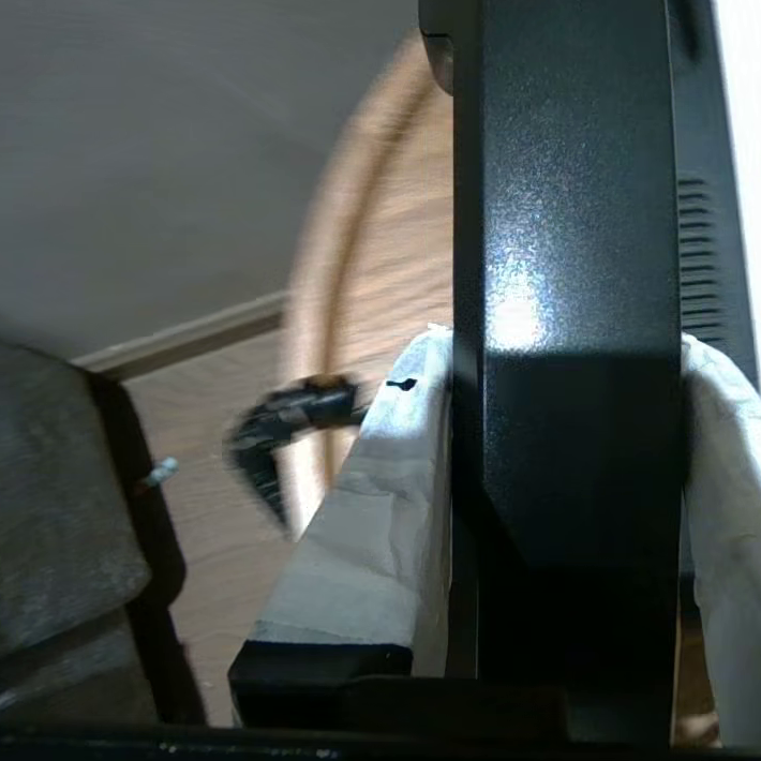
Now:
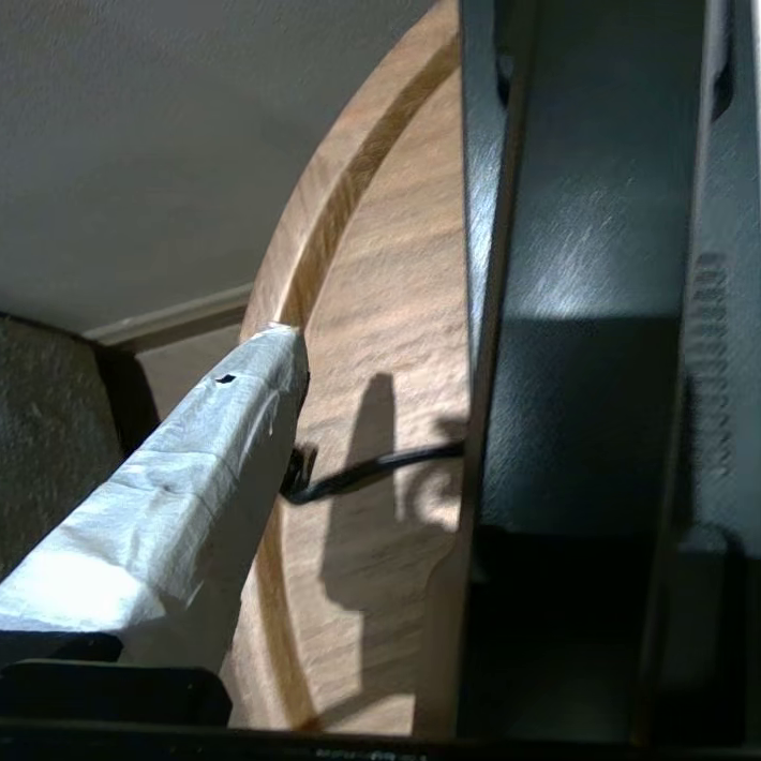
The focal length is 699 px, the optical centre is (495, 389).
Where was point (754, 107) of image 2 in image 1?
[717, 59]
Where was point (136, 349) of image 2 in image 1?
[123, 376]
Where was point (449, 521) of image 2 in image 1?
hidden
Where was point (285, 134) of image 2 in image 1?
[281, 150]
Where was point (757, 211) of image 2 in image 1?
[729, 141]
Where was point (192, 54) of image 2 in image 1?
[203, 71]
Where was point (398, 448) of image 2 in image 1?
hidden
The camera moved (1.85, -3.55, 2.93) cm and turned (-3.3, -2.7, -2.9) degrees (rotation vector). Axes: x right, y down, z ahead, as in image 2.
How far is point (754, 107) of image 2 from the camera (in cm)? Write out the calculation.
Same point in image 1: (717, 59)
Lens distortion: small
Corrected for the turn = (717, 59) rotated by (3.3, 2.7, 2.9) degrees = (779, 15)
Shift in y = 15 - 107 = -92 px
Pixels from centre = 15 - 389 = -374 px
Depth = (focal length * move down - pixels from centre * move ahead) / shift = (699 * (-3.55) - (-374) * 2.93) / (-92) = (-2481.45 - (-1095.82)) / (-92) = -1385.63 / (-92) = 15.1 cm
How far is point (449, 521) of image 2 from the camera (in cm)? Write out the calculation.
Same point in image 1: hidden, so can't triangulate
Estimated depth: about 19.7 cm
